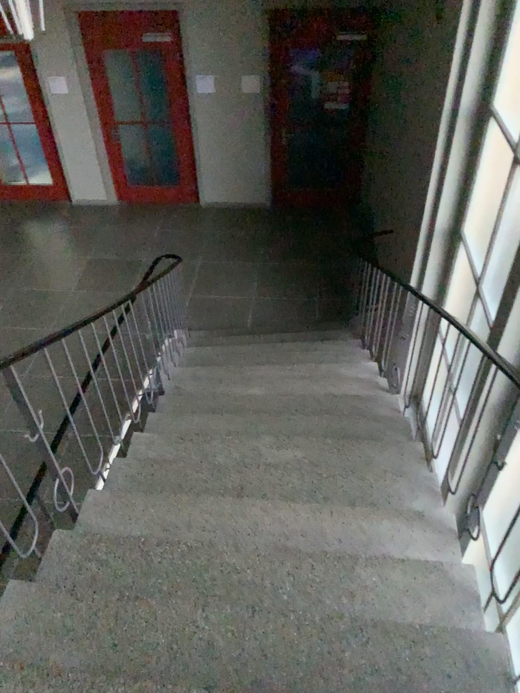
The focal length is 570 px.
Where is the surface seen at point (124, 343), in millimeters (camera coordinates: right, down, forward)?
(-759, 26, 3244)

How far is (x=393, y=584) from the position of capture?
207 centimetres

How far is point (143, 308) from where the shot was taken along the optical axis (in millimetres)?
3744

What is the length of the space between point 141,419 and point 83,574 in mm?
1508

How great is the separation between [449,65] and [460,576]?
2.93 metres

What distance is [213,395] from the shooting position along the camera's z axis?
13.0 feet

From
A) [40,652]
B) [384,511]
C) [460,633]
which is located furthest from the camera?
[384,511]

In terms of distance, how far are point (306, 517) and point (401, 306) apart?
6.07ft

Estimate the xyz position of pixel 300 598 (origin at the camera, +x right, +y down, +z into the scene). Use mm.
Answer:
(145, 897, 1985)

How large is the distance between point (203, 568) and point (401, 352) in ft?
7.36

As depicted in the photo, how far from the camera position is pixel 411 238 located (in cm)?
491

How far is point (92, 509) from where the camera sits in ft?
8.22

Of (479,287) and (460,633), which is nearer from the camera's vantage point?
(460,633)

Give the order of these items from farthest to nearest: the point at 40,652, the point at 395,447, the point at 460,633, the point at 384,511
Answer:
the point at 395,447
the point at 384,511
the point at 460,633
the point at 40,652

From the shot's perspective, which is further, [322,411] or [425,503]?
[322,411]

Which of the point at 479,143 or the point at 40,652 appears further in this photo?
the point at 479,143

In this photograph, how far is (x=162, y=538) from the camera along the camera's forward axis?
230 centimetres

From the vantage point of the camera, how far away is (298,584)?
2055 mm

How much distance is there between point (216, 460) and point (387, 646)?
1.43 m

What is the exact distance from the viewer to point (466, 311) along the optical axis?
11.8 feet

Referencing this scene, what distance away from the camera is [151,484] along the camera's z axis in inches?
108

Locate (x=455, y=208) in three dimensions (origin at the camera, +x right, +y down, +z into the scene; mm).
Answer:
(1333, -888, 3898)

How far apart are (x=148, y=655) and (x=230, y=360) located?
3.05m
